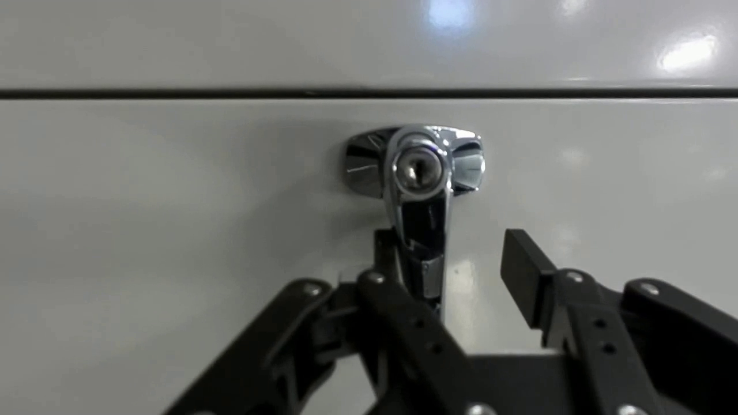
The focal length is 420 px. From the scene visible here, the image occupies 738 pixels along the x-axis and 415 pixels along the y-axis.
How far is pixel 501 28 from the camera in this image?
171 millimetres

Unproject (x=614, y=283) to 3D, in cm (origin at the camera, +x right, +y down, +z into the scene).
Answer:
(10.6, 3.3, 18.5)

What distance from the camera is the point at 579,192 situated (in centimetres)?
17.9

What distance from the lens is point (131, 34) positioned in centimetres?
17.3

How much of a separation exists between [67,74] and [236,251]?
10.0 centimetres

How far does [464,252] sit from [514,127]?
57 millimetres

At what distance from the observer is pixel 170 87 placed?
17.5 cm

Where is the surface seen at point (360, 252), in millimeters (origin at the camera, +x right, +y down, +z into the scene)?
(-5, 19, 183)

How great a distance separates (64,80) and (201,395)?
16.0 centimetres

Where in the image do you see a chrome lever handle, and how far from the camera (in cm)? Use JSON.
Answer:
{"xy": [424, 218], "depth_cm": 14.2}

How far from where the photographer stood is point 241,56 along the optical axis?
17.4cm

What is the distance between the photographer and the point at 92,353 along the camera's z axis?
189mm

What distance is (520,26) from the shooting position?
171 millimetres

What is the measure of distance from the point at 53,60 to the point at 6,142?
4.0 centimetres

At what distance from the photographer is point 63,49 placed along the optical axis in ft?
0.571
